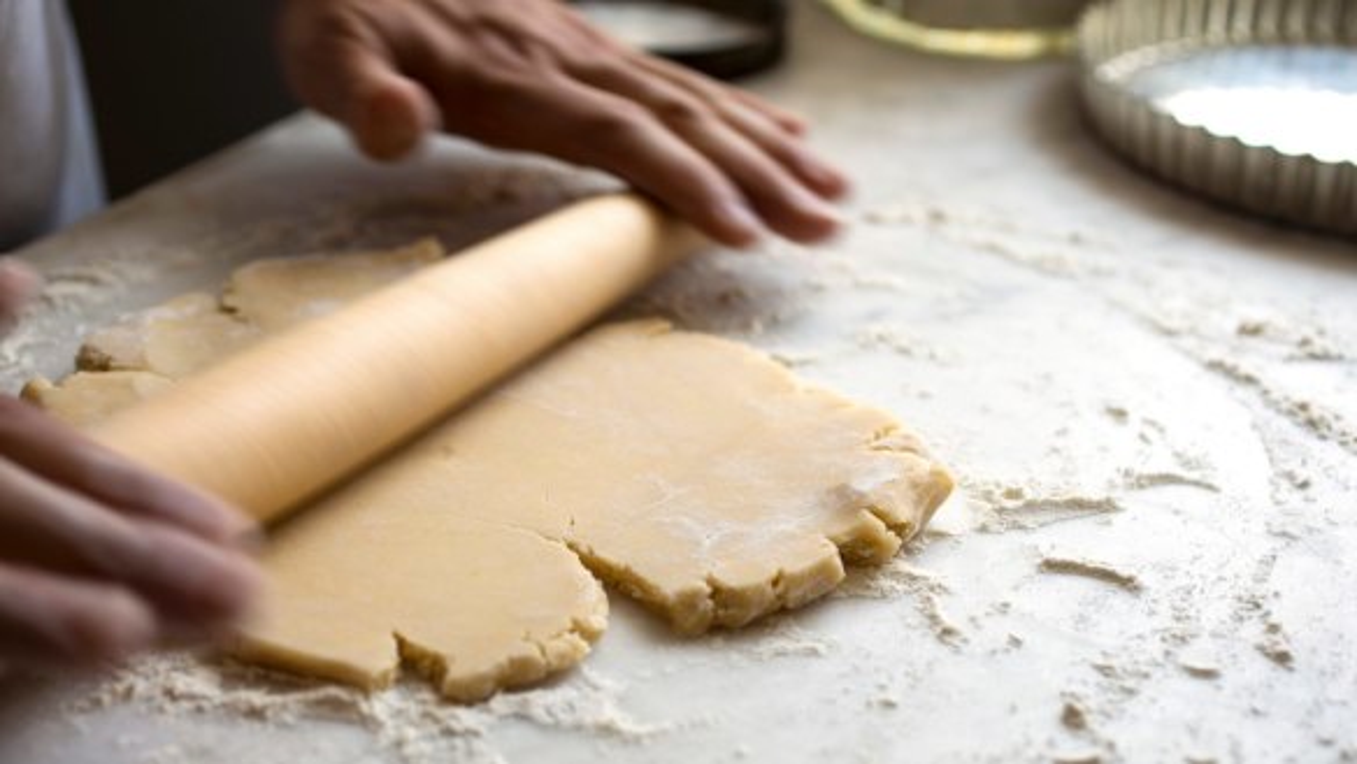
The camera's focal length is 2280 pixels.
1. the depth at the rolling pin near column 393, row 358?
roughly 78.6 centimetres
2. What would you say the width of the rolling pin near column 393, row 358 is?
roughly 4.8 centimetres
